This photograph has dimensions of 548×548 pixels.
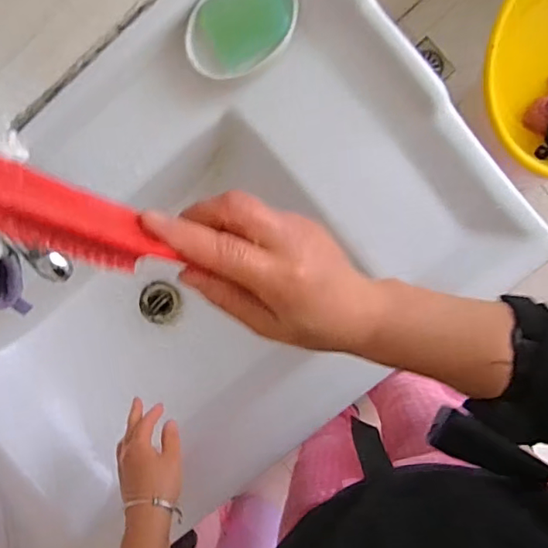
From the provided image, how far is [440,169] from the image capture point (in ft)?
1.925

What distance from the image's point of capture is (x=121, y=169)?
2.033 feet

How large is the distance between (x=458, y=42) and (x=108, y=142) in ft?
3.526

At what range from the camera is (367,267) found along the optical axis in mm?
635

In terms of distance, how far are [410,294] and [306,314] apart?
0.074 m

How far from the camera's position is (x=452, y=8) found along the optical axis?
1.340 meters

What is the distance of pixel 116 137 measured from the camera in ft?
1.993

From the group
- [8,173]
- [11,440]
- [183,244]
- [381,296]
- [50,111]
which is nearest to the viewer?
[8,173]

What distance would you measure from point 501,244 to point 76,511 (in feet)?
2.003

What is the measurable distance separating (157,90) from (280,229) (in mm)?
374

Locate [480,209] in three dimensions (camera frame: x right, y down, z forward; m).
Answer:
(0.212, -0.065, 0.576)

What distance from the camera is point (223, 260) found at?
11.11 inches

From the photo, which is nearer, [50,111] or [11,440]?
[50,111]

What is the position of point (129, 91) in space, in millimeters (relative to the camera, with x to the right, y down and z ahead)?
(-158, -197, 595)

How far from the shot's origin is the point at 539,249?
0.558 m

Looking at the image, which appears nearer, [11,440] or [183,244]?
[183,244]

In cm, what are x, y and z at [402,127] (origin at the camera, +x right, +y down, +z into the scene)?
(13.5, -15.4, 59.1)

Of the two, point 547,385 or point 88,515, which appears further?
point 88,515

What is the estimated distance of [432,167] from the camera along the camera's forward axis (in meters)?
0.590

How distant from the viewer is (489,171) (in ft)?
1.863

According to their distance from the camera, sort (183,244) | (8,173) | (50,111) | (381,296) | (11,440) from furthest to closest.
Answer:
1. (11,440)
2. (50,111)
3. (381,296)
4. (183,244)
5. (8,173)

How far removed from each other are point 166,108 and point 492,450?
18.81 inches

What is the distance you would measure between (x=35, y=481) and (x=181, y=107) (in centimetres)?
49.1
